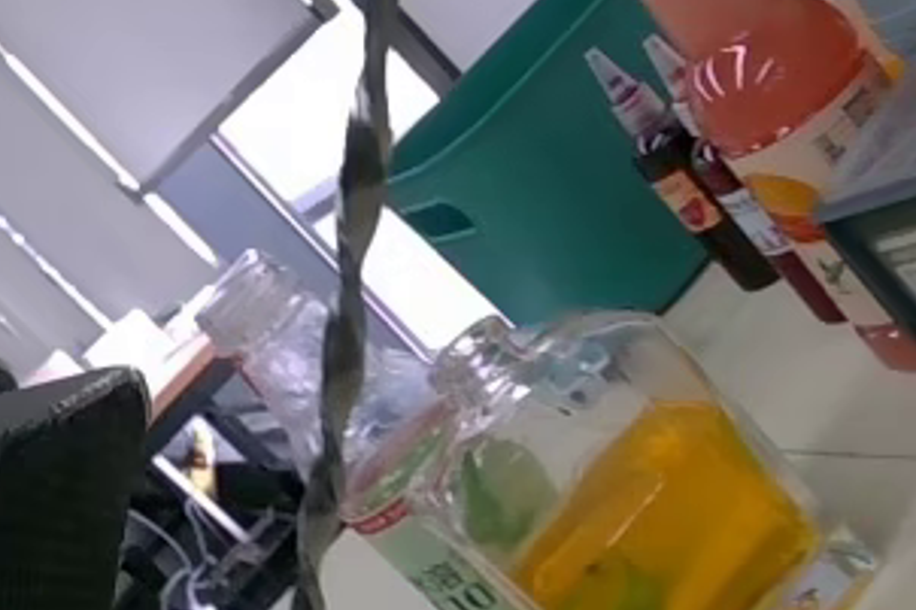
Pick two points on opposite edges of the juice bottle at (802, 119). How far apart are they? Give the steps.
Actual size ≈ 6.1 cm
Edges: (734, 172), (878, 61)
Apparent size = √((878 − 734)² + (172 − 61)²) = 182 px
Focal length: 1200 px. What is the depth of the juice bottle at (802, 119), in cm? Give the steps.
Depth = focal length × actual size ÷ apparent size = 1200 × 6.1 ÷ 182 = 40.2 cm
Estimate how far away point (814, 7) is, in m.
0.402
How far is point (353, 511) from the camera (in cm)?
42.6
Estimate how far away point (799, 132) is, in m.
0.403
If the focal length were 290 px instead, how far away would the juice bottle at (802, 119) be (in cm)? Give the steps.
Depth = focal length × actual size ÷ apparent size = 290 × 6.1 ÷ 182 = 9.7 cm
